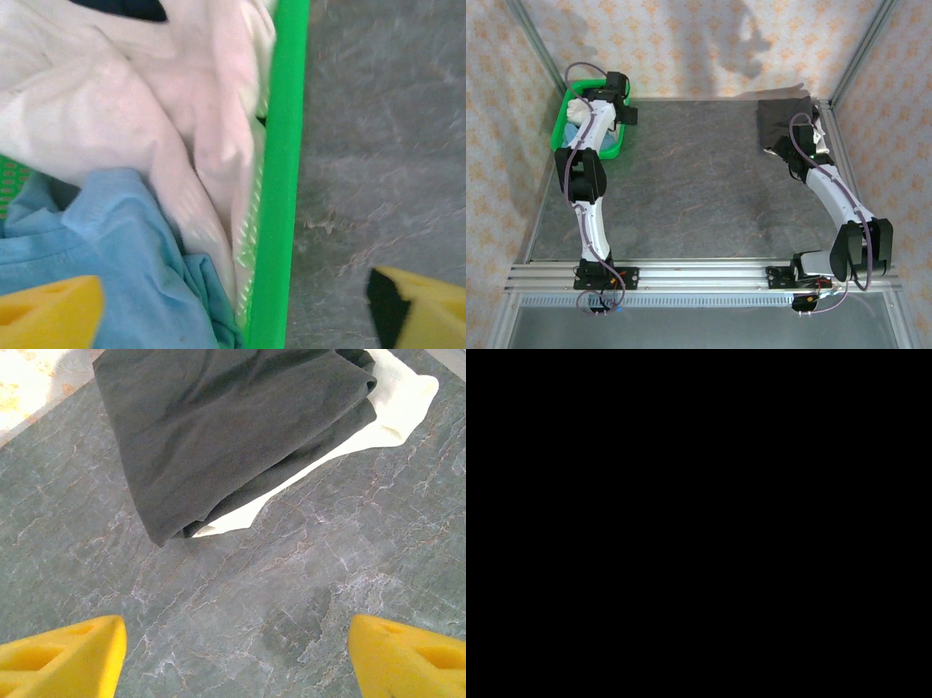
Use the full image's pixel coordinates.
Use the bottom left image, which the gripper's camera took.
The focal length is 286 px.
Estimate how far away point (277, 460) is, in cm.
22.0
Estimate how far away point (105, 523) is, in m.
0.311
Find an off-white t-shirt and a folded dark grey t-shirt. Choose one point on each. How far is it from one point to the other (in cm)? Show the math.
Off-white t-shirt: pixel (393, 407), depth ≈ 23.4 cm
Folded dark grey t-shirt: pixel (233, 430), depth ≈ 23.5 cm
Offset in the image plane ≈ 13.4 cm
Depth offset = 23.5 - 23.4 = 0.1 cm
Distance = sqrt(offset in the image plane^2 + depth offset^2) = sqrt(13.4^2 + 0.1^2) = 13.4 cm
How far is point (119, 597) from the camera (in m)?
0.282
